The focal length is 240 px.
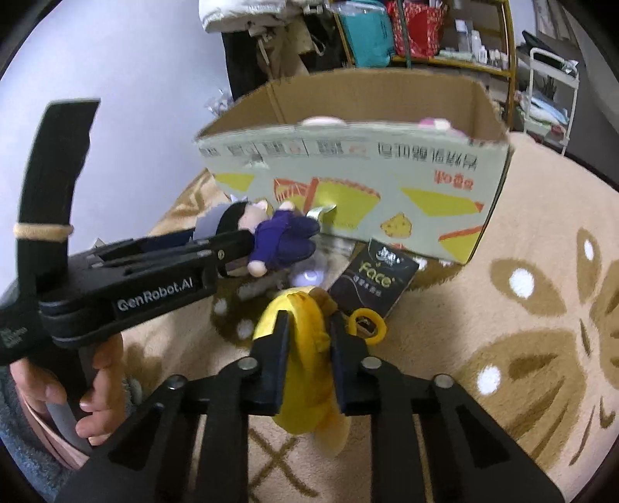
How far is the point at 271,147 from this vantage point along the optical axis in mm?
149

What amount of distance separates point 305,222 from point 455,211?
0.10 m

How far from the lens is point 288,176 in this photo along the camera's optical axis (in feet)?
0.56

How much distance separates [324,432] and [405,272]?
0.392 feet

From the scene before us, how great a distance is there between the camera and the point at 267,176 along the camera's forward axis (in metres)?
0.18

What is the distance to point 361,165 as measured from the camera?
0.13 m

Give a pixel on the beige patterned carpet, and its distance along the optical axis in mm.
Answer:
(503,329), 129 mm

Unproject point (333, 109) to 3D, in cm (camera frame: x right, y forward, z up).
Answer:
(2.9, 23.8, 17.1)

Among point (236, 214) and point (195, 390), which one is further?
point (236, 214)

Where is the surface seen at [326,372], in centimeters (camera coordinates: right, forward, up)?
(0.8, 10.0, -5.2)

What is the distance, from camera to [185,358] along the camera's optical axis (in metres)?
0.20

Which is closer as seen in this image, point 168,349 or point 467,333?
point 467,333

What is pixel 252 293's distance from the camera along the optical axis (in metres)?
0.21

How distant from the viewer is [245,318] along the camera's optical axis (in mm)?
203

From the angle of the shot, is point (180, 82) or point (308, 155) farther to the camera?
point (180, 82)

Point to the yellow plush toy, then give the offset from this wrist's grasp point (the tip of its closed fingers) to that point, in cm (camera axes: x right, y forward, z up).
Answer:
(305, 341), offset (-0.2, -2.9, 0.0)

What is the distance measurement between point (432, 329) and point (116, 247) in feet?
0.77

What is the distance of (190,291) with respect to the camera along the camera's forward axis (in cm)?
9.2

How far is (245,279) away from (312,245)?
97 millimetres
